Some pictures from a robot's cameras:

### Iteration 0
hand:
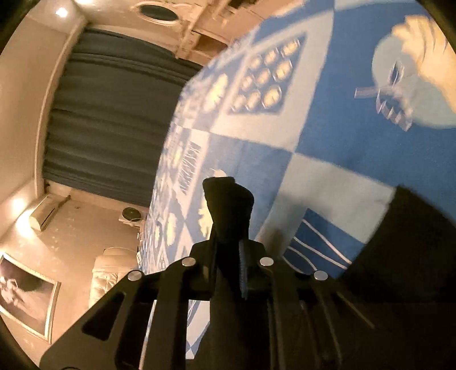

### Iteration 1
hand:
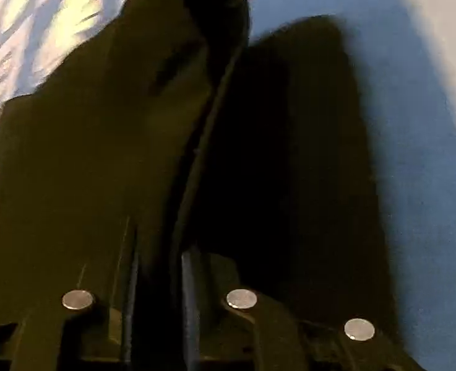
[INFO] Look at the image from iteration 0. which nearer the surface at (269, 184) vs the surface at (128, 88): The surface at (269, 184).
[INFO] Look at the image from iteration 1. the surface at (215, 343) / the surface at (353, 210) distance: 4.4 inches.
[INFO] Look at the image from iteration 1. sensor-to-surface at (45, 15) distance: 18.4 inches.
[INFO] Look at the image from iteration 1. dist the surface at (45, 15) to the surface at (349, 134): 19.1 inches.
